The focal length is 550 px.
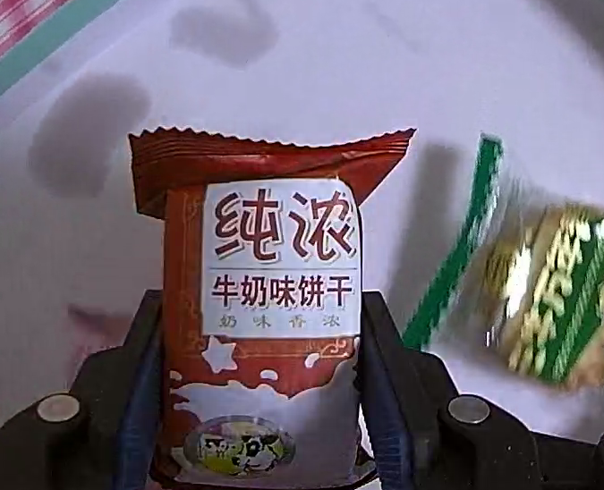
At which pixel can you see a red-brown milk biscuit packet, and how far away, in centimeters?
(265,299), 10.4 centimeters

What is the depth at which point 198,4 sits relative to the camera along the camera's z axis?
195mm

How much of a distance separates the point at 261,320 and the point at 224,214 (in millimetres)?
22

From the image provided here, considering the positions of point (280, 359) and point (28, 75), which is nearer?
point (280, 359)

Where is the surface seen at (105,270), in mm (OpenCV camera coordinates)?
(-69, 10, 186)

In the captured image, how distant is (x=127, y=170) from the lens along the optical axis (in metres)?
0.19

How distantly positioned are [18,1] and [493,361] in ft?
0.84

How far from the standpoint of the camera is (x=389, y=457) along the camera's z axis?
8.5 centimetres

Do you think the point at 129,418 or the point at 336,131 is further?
the point at 336,131

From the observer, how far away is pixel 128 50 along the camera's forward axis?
0.651ft

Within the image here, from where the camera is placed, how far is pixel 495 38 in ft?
0.55

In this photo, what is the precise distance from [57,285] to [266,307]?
0.389 ft

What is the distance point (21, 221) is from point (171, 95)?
0.256 ft

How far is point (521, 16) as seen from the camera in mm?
166

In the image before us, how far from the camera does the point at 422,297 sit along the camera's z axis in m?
0.16

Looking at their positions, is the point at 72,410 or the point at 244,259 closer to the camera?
the point at 72,410

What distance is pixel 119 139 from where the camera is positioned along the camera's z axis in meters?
0.19

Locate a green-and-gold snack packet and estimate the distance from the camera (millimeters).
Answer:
[560, 291], 131 millimeters

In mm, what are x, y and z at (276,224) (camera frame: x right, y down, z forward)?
(-5, -4, 107)
